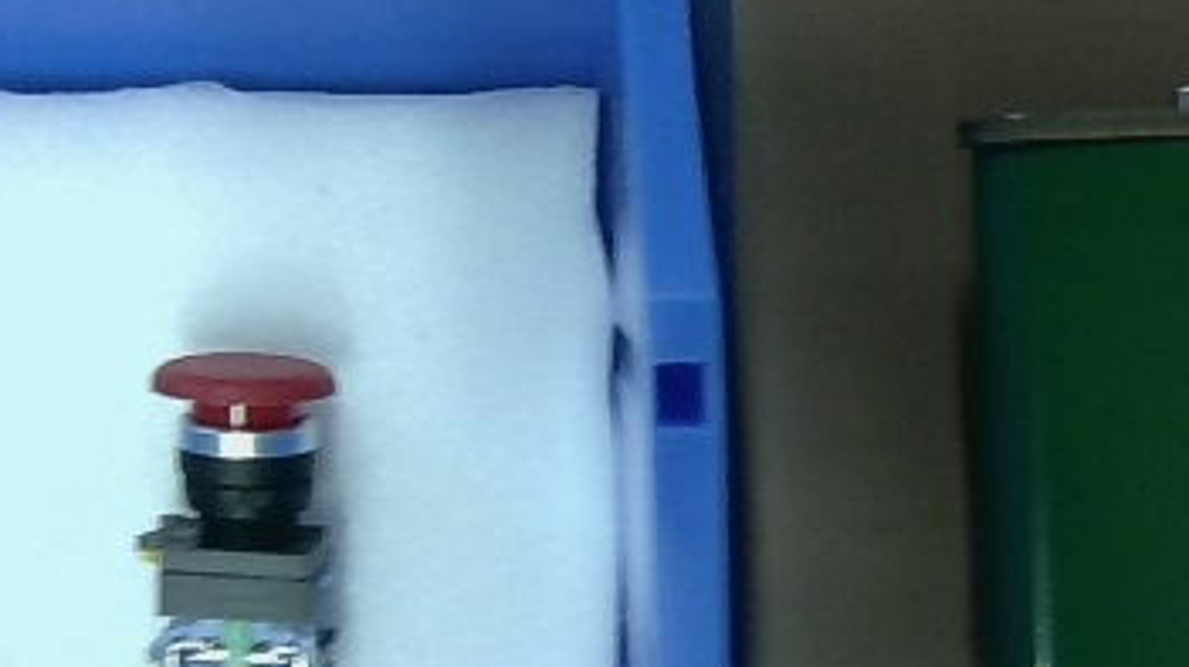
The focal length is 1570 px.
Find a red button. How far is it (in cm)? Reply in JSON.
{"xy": [232, 387], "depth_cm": 32.1}
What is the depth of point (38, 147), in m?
0.35
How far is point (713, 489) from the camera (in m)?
0.25
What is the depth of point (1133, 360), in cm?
32.0
